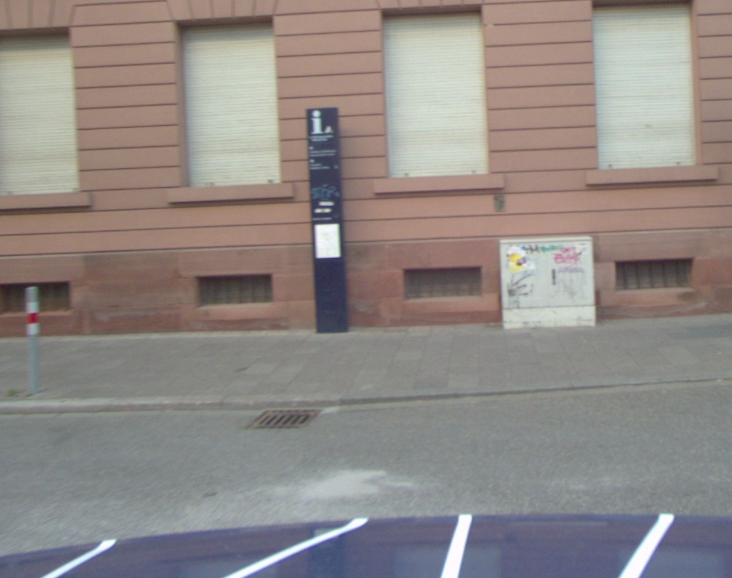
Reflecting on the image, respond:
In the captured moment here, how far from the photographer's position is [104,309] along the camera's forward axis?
848 cm

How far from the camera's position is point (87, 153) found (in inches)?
323

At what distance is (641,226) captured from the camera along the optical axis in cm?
698

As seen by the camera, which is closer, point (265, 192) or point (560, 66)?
point (560, 66)

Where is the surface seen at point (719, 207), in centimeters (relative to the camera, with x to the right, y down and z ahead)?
(446, -100, 679)

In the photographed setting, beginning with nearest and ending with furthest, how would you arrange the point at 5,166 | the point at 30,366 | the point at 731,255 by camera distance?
1. the point at 731,255
2. the point at 30,366
3. the point at 5,166

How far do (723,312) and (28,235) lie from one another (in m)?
9.00

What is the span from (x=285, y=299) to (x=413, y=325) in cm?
168

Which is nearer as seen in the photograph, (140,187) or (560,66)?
(560,66)

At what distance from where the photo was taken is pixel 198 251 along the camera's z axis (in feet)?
26.9

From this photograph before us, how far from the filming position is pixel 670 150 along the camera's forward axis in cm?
701

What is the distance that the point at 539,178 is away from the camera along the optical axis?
23.4 feet

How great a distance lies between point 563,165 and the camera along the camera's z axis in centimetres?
712

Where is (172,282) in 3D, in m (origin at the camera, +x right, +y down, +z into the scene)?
(-2.40, -0.13, 8.25)

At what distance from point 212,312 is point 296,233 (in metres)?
1.56

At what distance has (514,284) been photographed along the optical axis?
7.04 meters

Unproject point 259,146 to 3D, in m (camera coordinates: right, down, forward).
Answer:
(-1.35, -1.91, 8.08)

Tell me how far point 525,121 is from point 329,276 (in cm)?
312

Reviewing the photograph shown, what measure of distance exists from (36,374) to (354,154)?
14.2ft

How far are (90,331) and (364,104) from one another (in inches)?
182

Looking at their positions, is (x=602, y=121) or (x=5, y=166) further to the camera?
(x=5, y=166)

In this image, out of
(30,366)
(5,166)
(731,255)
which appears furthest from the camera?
(5,166)

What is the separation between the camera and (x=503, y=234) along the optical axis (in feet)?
24.3
